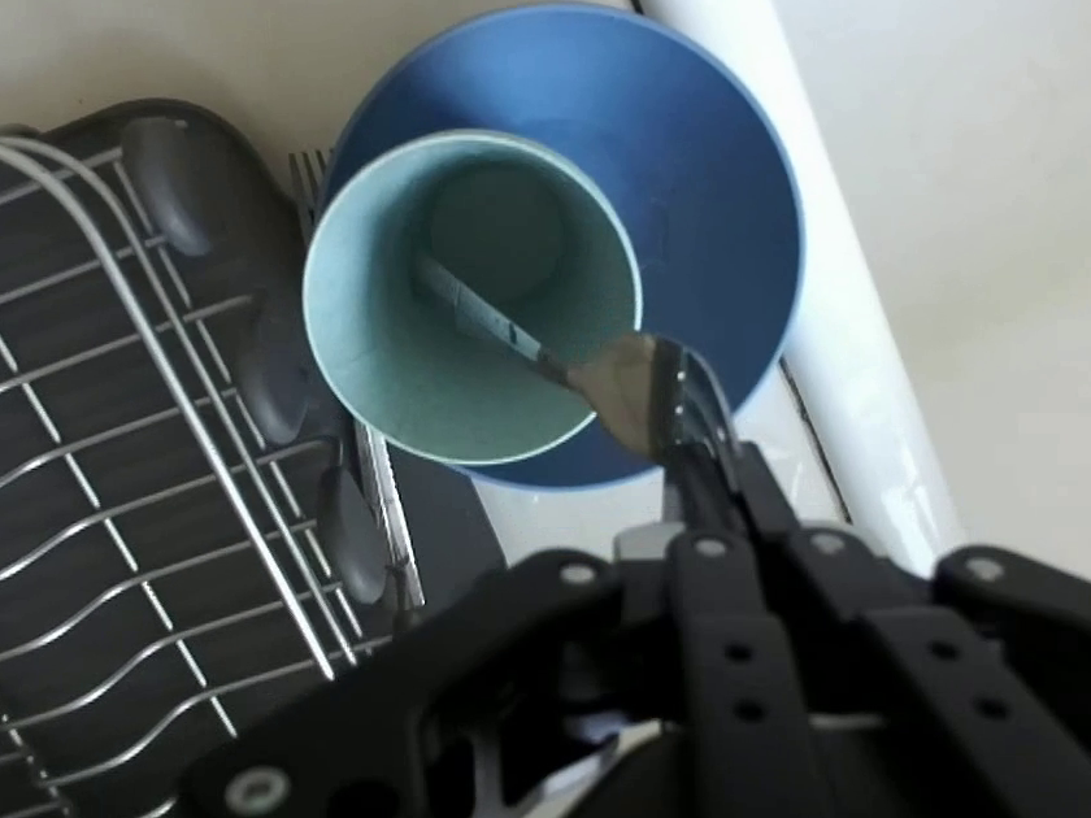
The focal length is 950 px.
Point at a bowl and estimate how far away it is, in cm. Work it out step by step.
Pixel: (726, 183)
Edges: (396, 64), (801, 268)
Apparent size = √((801 - 396)² + (268 - 64)²) = 453 px
Real size ≈ 15.4 cm
Distance = focal length × real size / apparent size = 950 × 15.4 / 453 = 32.3 cm
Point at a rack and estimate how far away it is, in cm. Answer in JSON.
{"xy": [155, 348], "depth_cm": 28.3}
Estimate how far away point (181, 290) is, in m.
0.347
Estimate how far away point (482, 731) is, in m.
0.102
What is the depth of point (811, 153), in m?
0.374
